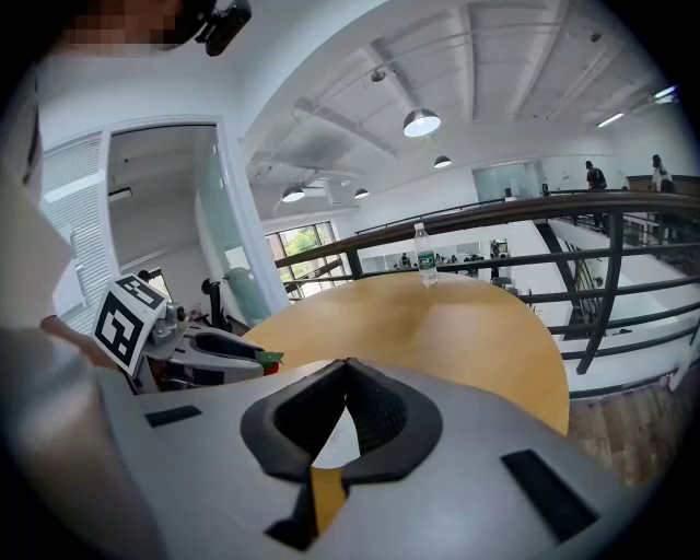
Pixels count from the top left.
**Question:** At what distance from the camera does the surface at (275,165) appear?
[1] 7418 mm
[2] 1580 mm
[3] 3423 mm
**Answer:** [3]

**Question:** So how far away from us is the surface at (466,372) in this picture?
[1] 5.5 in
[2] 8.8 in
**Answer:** [2]

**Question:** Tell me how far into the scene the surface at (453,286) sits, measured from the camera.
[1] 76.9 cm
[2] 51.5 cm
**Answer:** [2]

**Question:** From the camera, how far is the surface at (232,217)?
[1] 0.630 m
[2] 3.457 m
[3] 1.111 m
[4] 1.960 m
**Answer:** [3]

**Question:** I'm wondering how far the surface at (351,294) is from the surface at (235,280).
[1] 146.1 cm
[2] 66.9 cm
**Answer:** [1]

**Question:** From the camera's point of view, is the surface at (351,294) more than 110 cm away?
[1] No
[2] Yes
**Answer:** [1]

